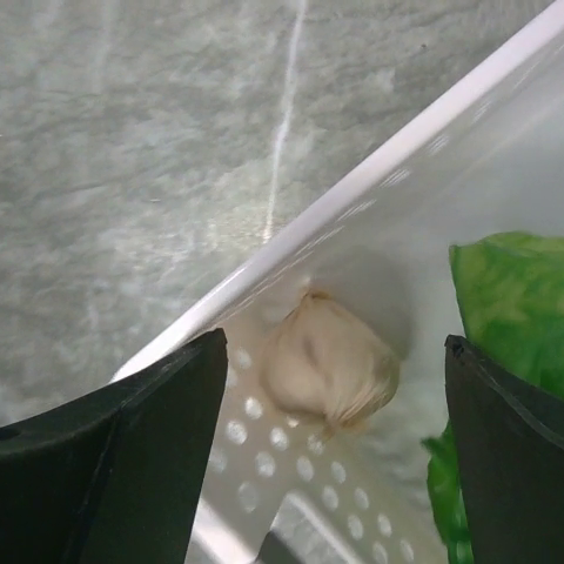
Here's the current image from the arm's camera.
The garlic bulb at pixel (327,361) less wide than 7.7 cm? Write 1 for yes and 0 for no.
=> 1
